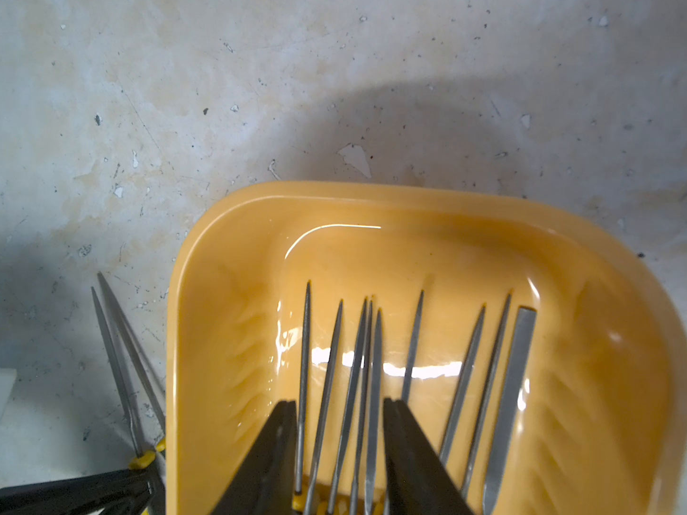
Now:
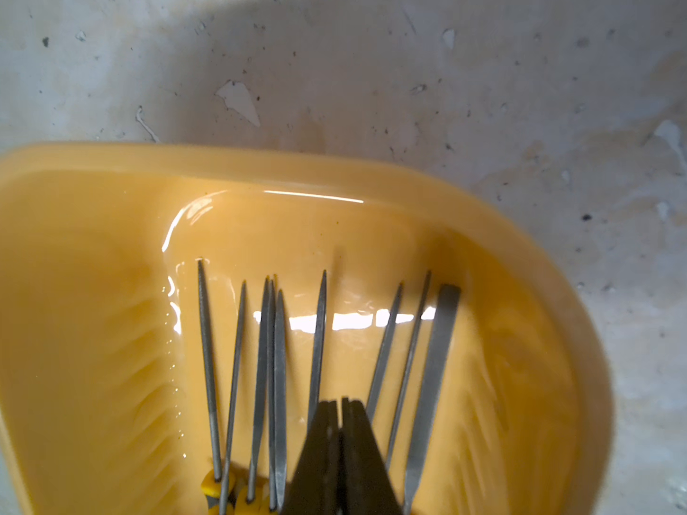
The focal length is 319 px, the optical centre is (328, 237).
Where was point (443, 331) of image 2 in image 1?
[521, 349]
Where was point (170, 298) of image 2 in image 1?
[278, 313]
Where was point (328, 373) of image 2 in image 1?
[415, 387]
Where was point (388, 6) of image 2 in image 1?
[479, 97]
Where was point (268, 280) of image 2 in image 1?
[367, 299]
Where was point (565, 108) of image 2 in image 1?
[618, 172]
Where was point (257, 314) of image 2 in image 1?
[353, 330]
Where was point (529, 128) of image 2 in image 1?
[590, 186]
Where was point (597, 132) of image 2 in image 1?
[644, 190]
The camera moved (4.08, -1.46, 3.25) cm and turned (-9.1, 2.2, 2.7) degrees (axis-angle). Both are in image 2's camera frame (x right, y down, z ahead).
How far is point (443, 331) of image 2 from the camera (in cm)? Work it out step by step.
In image 1: (521, 349)
Lens distortion: small, but non-square pixels can throw off triangulation
Depth ≈ 12.6 cm
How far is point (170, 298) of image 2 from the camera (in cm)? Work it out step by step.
In image 1: (278, 313)
Lens distortion: small
Without the rotation = (278, 313) rotated by (9.1, -2.2, -2.7) degrees = (269, 264)
Shift in x = 269 - 170 = 99 px
Pixels from centre = 269 - 328 = -59 px
Depth = (focal length * move right - pixels from centre * move ahead) / shift = (319 * 4.08 - (-59) * 3.25) / 99 = (1301.52 - (-191.75)) / 99 = 1493.27 / 99 = 15.1 cm
